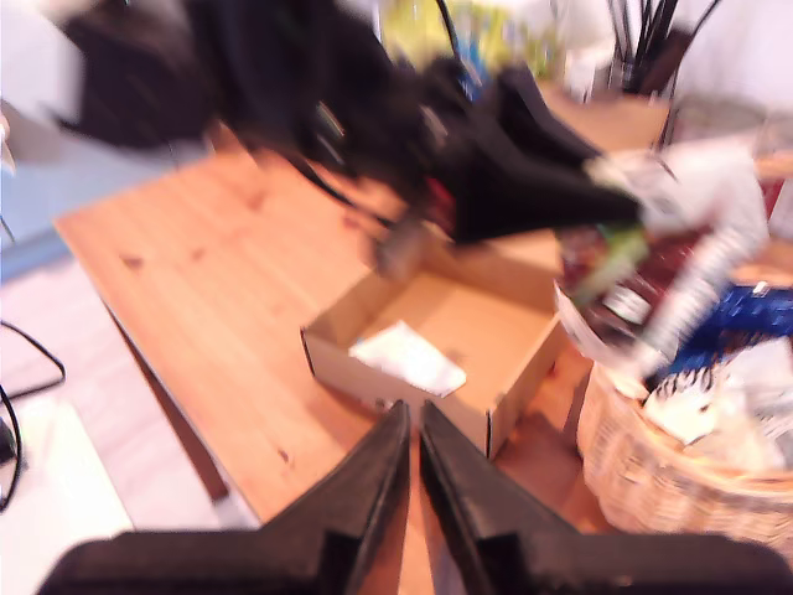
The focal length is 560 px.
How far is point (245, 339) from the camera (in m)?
0.613
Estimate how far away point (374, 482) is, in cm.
9.1
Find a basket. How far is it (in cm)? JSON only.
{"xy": [651, 489], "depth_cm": 35.9}
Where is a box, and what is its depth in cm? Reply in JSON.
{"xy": [480, 303], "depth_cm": 62.3}
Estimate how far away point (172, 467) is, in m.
1.405
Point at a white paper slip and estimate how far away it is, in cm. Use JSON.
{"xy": [398, 350], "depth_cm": 57.4}
